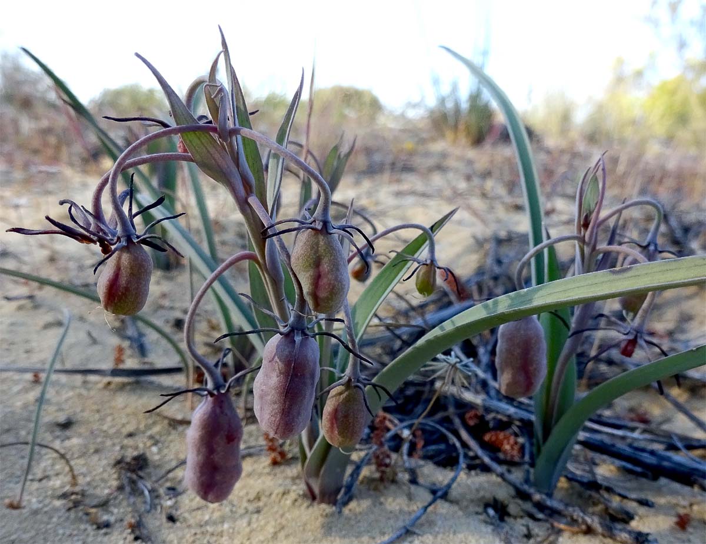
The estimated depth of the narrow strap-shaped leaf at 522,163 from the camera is 22.5 cm.
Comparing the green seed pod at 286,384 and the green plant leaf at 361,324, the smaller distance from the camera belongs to the green seed pod.
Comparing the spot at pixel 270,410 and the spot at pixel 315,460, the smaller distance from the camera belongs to the spot at pixel 270,410.
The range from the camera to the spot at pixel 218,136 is 15.8 cm.
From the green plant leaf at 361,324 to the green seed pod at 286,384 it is 4.7 cm.
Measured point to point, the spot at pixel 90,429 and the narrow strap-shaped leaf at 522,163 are 15.6 cm apart.
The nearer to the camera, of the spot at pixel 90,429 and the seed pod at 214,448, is the seed pod at 214,448.
